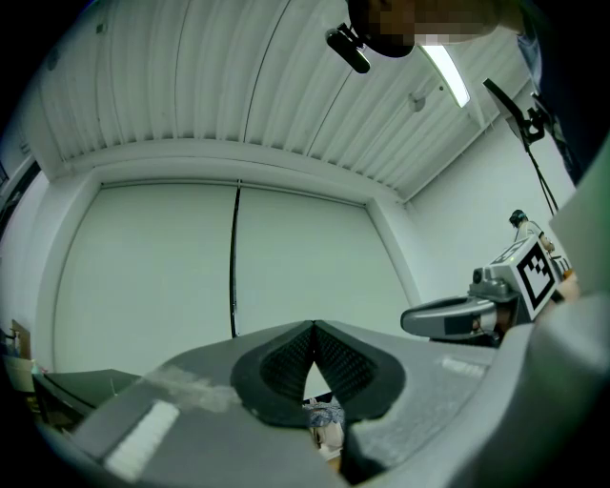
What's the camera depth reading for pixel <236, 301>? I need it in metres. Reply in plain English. That's 0.89 m.
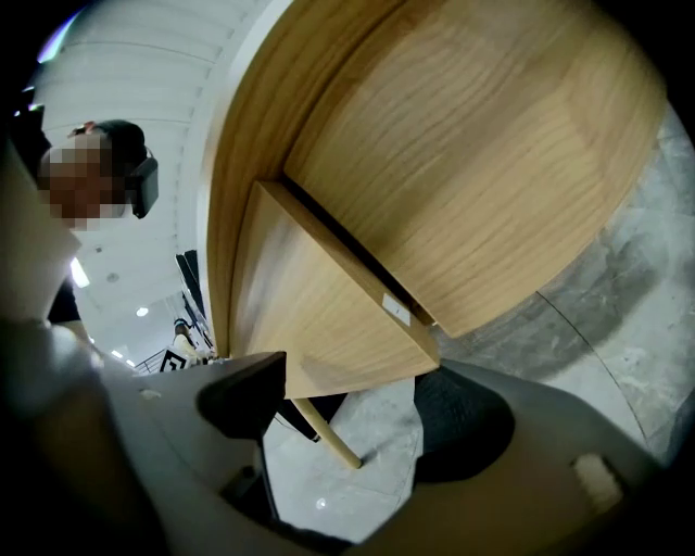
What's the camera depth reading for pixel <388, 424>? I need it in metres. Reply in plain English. That's 0.38 m.
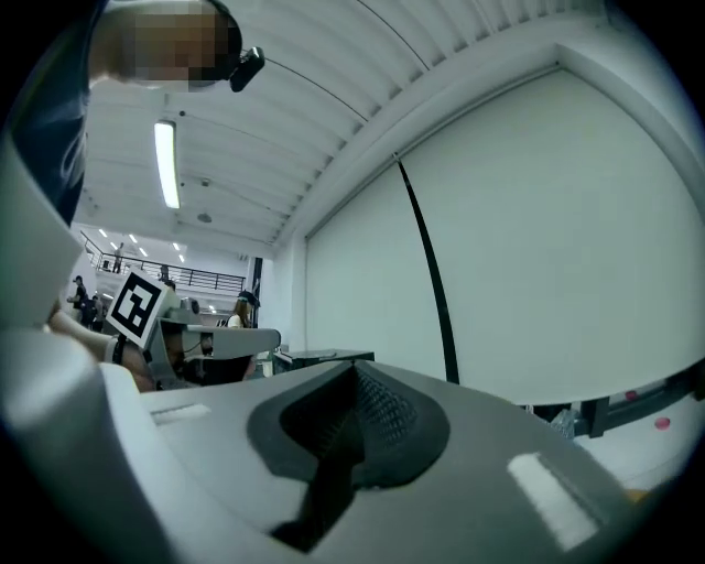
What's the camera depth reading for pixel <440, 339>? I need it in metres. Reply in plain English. That's 0.87 m.
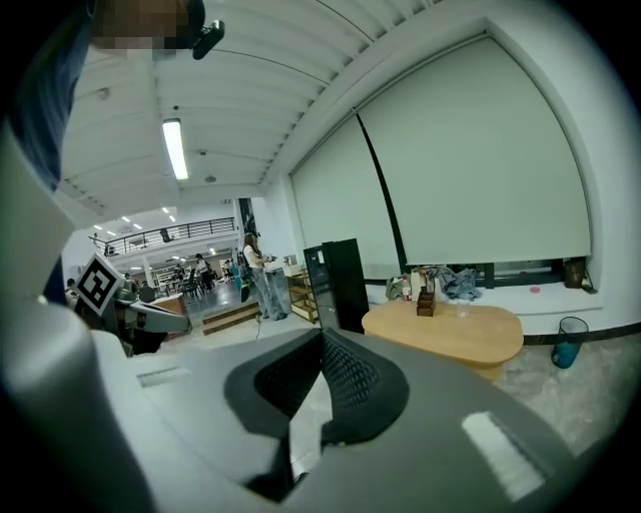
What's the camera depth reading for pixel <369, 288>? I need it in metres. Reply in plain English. That's 1.87 m.
